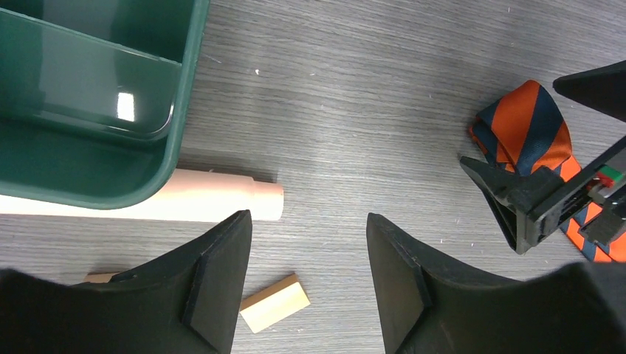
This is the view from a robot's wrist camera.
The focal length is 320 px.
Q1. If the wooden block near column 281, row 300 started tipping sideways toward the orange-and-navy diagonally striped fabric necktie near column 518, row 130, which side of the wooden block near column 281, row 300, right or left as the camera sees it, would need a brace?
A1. right

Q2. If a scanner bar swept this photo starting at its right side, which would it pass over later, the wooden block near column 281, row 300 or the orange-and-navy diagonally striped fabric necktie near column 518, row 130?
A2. the wooden block

